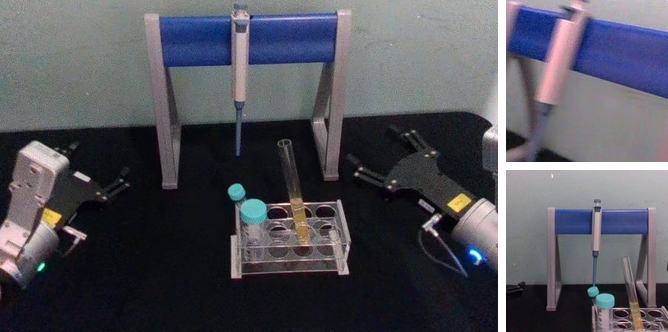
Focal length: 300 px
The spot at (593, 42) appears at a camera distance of 37cm.
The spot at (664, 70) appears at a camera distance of 32cm.
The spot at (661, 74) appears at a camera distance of 32cm.
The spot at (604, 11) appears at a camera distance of 48cm.
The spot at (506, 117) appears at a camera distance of 65cm.
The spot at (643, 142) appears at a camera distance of 48cm.
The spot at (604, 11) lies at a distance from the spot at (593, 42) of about 13cm.
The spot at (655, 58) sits 32cm from the camera.
